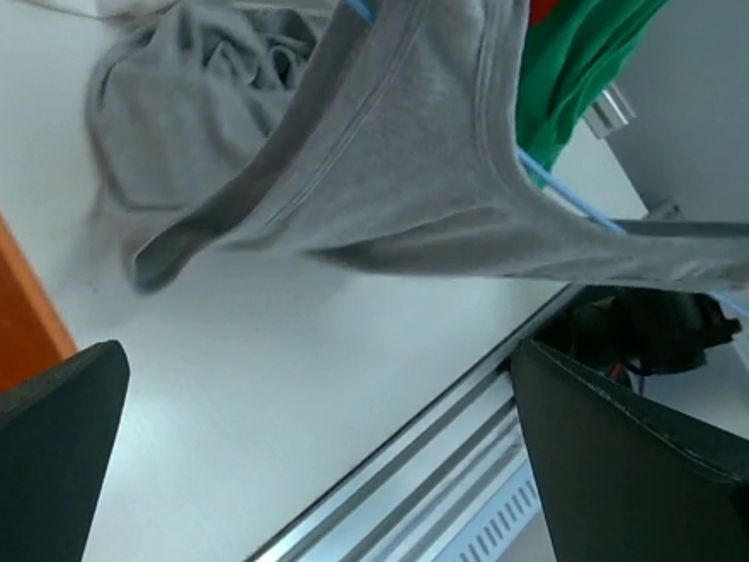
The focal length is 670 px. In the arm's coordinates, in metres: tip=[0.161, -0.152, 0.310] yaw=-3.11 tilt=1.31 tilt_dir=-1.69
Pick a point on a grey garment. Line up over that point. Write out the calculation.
Grey garment: at (390, 172)
Going straight down, the gripper lands at: (73, 472)
Offset right in the picture ~ 0.072 m
Offset up in the picture ~ 0.104 m
Picture right, in the arm's axes = (cos(yaw), sin(yaw)) = (cos(-3.11), sin(-3.11)) = (-1.000, -0.032)
Picture up, in the arm's axes = (-sin(yaw), cos(yaw)) = (0.032, -1.000)
Move = offset right * picture right + offset up * picture up = 0.072 * (-1.000, -0.032) + 0.104 * (0.032, -1.000) = (-0.069, -0.106) m
Goal = tip + move = (0.161, -0.152) + (-0.069, -0.106) = (0.092, -0.258) m
Distance to move = sqrt((-0.069)**2 + (-0.106)**2) = 0.126 m
Lined up already (within 0.02 m)? 0.126 >= 0.02, so no
